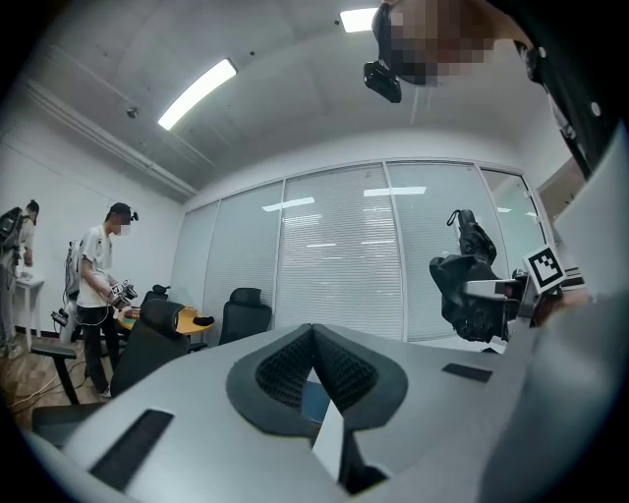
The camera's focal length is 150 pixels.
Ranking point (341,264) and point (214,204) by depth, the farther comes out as point (214,204).
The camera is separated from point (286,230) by 1.37 metres.
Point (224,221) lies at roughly 1.66 metres from the camera.
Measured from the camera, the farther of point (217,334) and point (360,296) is point (217,334).
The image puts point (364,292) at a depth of 1.05 metres.
